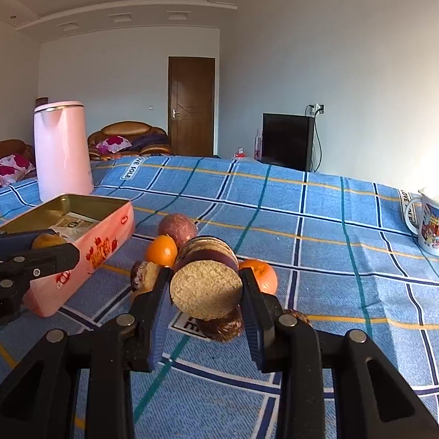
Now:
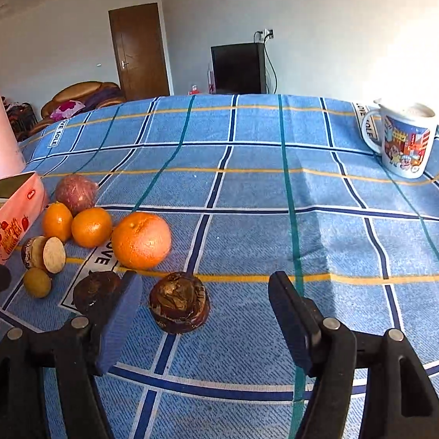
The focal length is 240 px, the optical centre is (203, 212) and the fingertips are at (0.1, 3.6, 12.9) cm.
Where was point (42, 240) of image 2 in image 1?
[158, 267]
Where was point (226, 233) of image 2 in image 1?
[313, 285]
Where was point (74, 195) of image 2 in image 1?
[183, 233]
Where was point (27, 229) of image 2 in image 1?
[114, 251]
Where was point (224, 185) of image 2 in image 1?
[303, 249]
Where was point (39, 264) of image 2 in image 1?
[153, 288]
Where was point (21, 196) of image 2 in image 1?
[116, 219]
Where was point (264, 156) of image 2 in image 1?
[329, 230]
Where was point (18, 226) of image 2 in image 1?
[108, 246]
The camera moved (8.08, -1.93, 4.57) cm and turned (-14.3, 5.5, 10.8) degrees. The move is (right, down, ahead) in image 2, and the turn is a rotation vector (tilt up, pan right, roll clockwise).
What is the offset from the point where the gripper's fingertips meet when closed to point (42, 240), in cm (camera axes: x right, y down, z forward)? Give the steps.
Match in image 1: (158, 267)
Lens distortion: too large to triangulate
Estimated depth ~ 17.1 cm
Right of the camera ~ -13.8 cm
Down from the camera ~ 2.4 cm
Offset = (right, down, depth) - fingertips = (-13.8, 2.4, 17.1) - (0.1, 3.6, 12.9) = (-13.9, -1.2, 4.2) cm
Would closing now pinch that exact spot? no
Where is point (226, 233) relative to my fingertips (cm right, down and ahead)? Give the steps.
Match in image 1: (313, 285)
Lens distortion: too large to triangulate
Estimated depth ~ 19.8 cm
Right of the camera = (x - centre x) * depth / focal length = (226 - 203) * 19.8 / 240 = 1.9 cm
Down from the camera = (y - centre y) * depth / focal length = (233 - 212) * 19.8 / 240 = 1.7 cm
Offset = (right, down, depth) - fingertips = (1.9, 1.7, 19.8) - (0.1, 3.6, 12.9) = (1.8, -1.9, 6.9) cm
Would closing now pinch that exact spot? no
